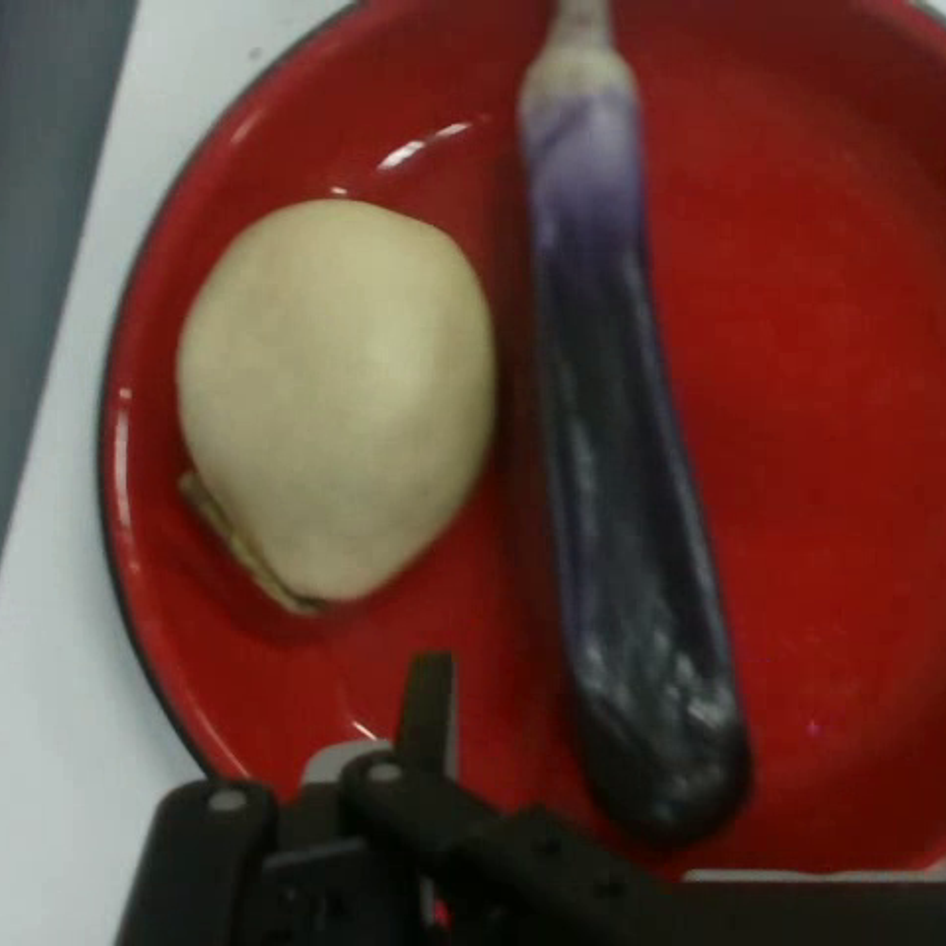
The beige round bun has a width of 7.1 cm.
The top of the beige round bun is 6.4 cm above the tabletop.
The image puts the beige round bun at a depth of 25.2 cm.
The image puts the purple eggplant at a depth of 25.7 cm.
